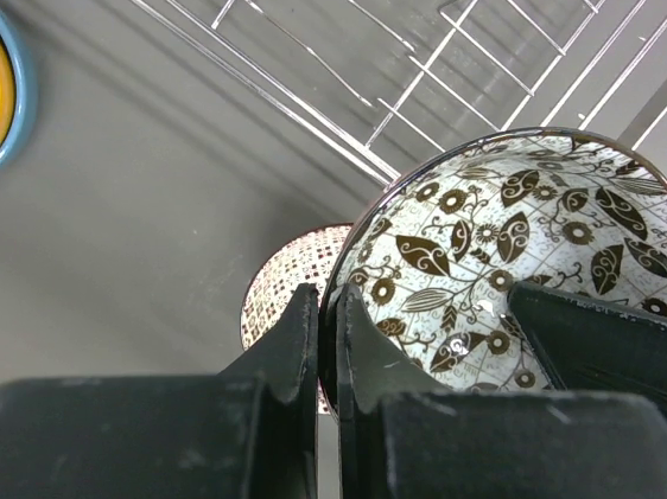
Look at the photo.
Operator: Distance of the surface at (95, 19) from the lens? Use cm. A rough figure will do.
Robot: The depth is 26cm.
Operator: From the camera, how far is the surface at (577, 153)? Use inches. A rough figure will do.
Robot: Roughly 5in from the viewpoint.
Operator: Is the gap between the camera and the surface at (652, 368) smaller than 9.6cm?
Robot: no
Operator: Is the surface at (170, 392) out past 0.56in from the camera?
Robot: yes
